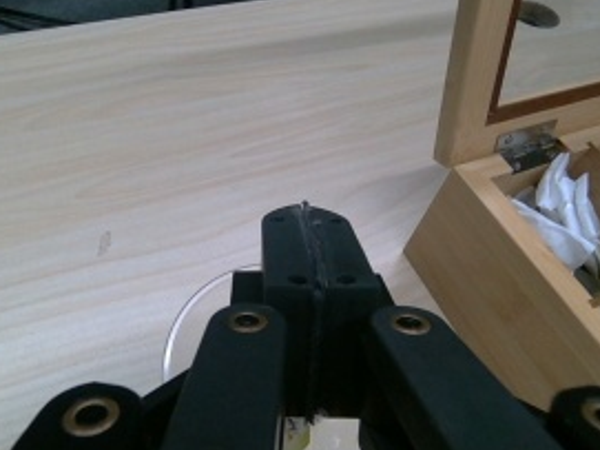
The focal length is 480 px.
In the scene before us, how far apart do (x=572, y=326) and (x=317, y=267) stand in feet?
0.498

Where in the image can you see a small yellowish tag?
[297, 446]

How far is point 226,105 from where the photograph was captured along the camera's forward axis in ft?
1.146

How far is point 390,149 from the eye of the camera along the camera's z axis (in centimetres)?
34.4

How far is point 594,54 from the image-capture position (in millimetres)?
456

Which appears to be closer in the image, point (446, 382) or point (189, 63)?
point (446, 382)

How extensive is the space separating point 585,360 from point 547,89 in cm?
13.4

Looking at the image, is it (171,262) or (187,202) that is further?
(187,202)

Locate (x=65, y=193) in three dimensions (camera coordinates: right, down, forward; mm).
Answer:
(-144, -19, 283)

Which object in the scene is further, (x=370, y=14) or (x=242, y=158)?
(x=370, y=14)

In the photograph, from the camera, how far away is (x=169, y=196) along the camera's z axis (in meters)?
0.292

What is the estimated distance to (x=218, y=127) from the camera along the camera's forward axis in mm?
334

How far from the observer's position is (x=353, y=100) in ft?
1.219

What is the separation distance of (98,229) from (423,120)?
0.244 meters

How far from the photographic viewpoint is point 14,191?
0.912 feet

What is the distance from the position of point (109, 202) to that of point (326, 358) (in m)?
0.234

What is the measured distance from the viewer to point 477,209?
0.227 metres

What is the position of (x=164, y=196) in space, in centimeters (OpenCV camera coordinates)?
(-8.4, -1.8, 29.2)
